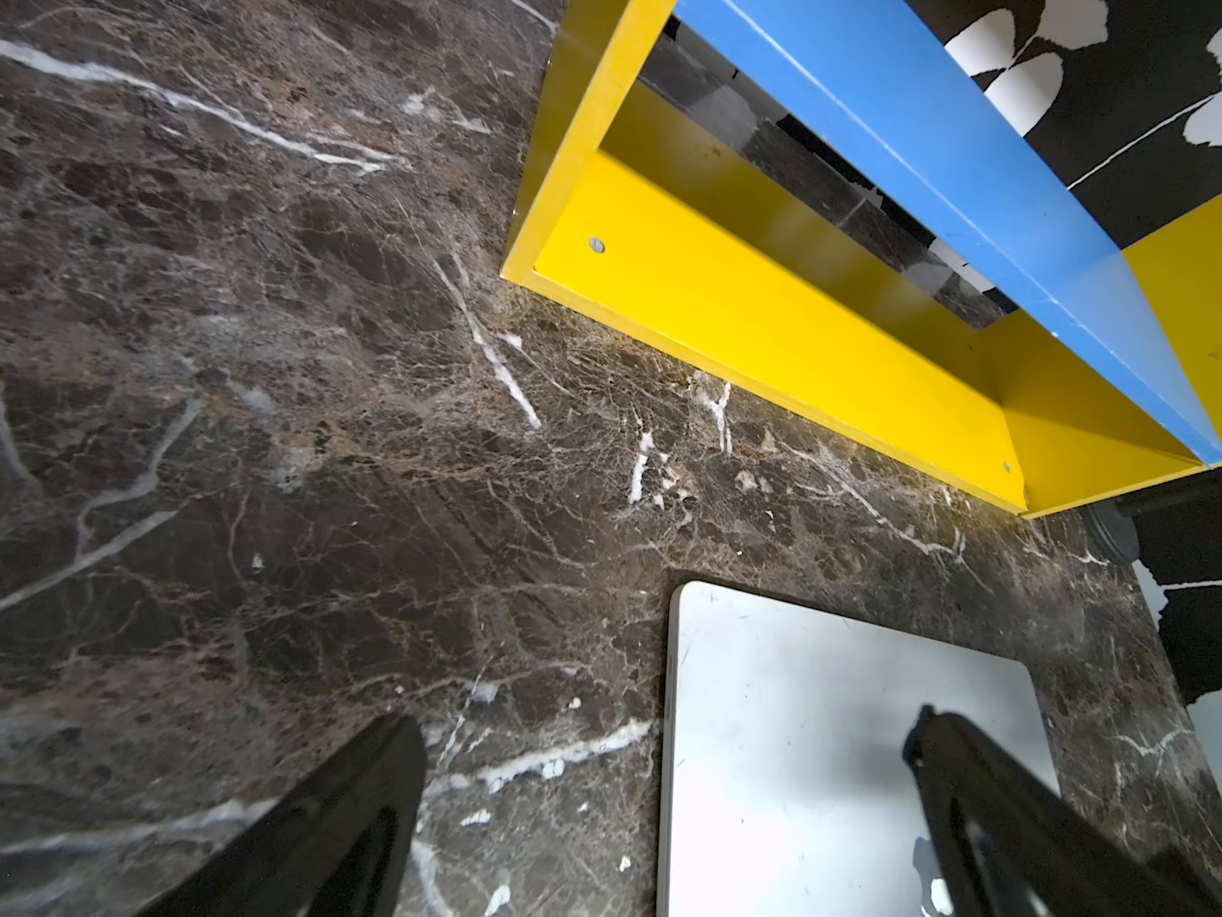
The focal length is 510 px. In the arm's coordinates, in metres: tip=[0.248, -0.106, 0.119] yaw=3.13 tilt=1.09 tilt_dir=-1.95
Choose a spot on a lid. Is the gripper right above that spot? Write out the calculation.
Lid: pixel (788, 715)
Going straight down, the gripper lands at: (486, 744)
Gap right in the image ≈ 0.130 m
Gap up in the image ≈ 0.011 m
Image right, in the arm's axes = (cos(yaw), sin(yaw)) = (cos(3.13), sin(3.13)) = (-1.000, 0.012)
Image up, in the arm's axes = (-sin(yaw), cos(yaw)) = (-0.012, -1.000)
Move = gap right * image right + gap up * image up = 0.130 * (-1.000, 0.012) + 0.011 * (-0.012, -1.000) = (-0.130, -0.009) m
Target = tip + move = (0.248, -0.106) + (-0.130, -0.009) = (0.118, -0.115) m
Distance to move = sqrt((-0.130)^2 + (-0.009)^2) = 0.130 m
Lined up (within 0.02 m)? 0.130 >= 0.02, so no
